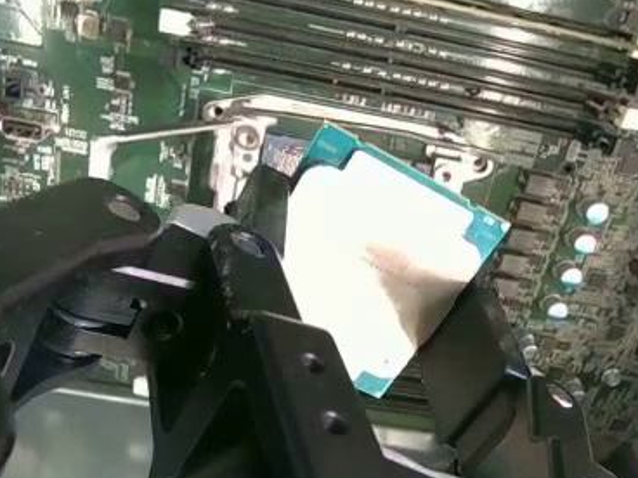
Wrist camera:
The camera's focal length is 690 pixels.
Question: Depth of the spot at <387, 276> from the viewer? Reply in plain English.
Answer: Roughly 14.4 cm from the viewpoint.

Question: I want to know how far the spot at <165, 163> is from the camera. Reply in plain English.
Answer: 24.8 cm, roughly.

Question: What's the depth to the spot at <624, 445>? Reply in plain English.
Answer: 11.2 cm or so.

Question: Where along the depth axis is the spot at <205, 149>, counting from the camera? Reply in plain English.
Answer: It's roughly 24.6 cm from the lens.

